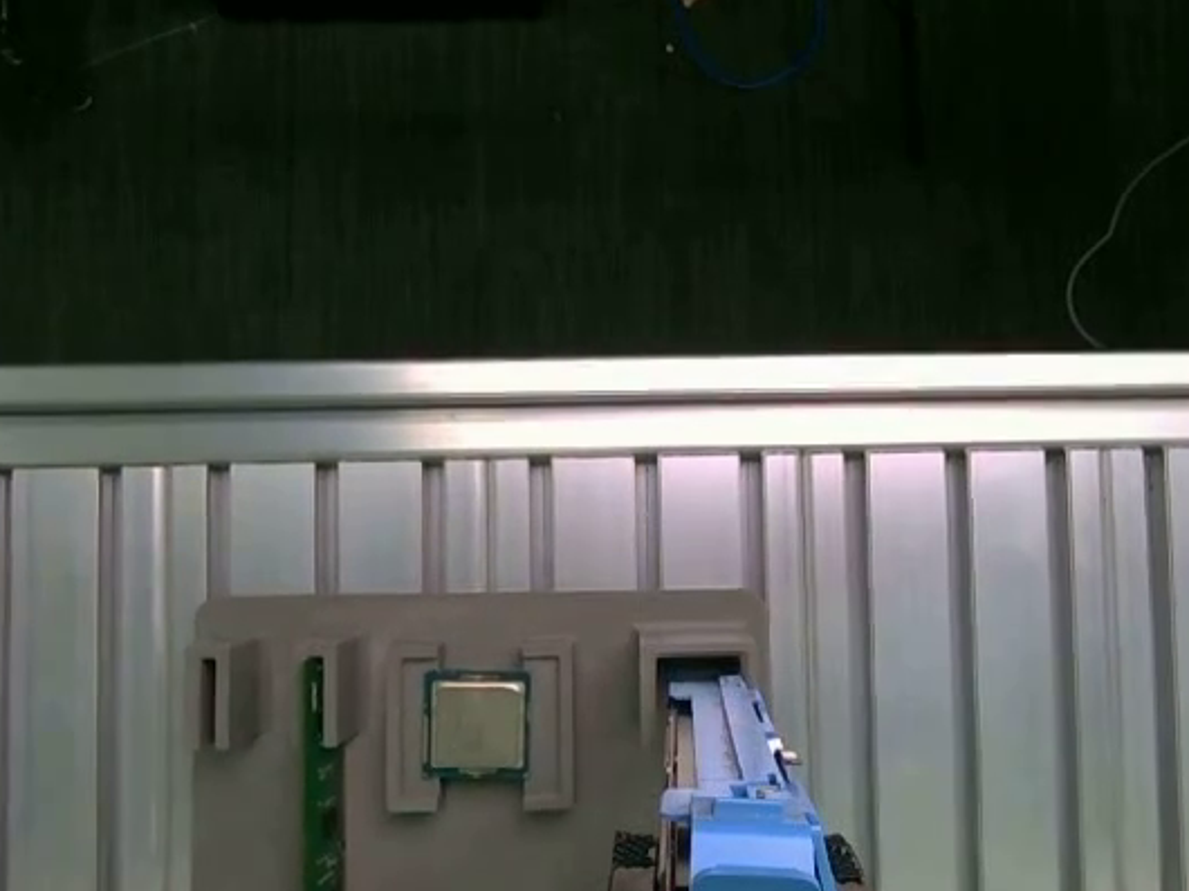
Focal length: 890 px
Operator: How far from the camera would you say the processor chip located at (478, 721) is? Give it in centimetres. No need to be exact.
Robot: 31 centimetres
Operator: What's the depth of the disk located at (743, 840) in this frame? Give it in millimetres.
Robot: 130 millimetres
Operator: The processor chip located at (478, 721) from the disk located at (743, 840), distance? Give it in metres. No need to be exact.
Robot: 0.20 metres
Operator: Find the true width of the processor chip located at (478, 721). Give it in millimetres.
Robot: 37 millimetres
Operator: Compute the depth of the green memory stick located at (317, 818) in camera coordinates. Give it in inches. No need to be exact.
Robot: 12 inches
